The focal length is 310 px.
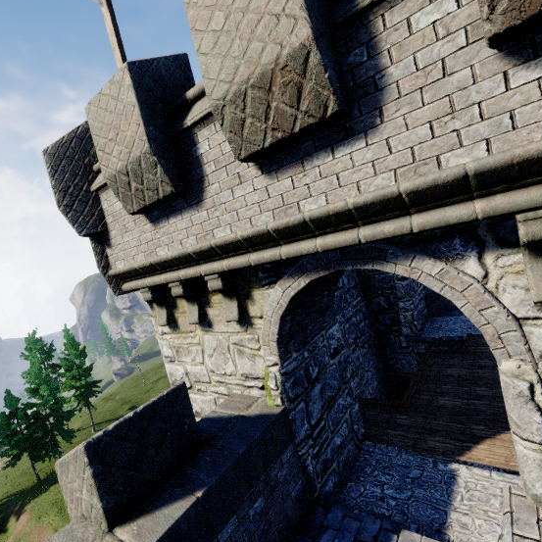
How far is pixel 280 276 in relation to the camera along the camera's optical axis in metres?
4.64

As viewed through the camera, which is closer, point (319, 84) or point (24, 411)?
point (319, 84)

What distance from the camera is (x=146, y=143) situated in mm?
4187

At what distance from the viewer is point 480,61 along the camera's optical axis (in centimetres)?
245

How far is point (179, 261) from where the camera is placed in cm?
520

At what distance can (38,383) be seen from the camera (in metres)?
29.5

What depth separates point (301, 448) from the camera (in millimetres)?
5088

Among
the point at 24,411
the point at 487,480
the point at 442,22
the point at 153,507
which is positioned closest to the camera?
the point at 442,22

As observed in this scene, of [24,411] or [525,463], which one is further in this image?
[24,411]

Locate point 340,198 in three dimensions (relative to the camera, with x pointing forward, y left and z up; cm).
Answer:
(335, -75, 79)

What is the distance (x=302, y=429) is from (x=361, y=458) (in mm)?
2244

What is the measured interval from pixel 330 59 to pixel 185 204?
284 cm

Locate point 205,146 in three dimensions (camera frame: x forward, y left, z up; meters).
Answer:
(4.29, 0.91, 1.73)

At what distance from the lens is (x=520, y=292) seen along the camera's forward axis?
3.04 m

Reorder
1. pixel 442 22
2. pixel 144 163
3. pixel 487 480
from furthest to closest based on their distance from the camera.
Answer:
pixel 487 480
pixel 144 163
pixel 442 22

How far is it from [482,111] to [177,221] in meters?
4.07

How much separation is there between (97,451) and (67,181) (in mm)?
5034

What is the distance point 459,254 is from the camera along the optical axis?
3261 millimetres

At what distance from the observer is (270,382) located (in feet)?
16.4

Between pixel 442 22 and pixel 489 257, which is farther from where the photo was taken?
pixel 489 257

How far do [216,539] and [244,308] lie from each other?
289 centimetres

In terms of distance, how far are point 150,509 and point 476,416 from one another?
21.7 feet

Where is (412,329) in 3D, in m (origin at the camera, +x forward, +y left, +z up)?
(11.43, -5.08, -2.10)
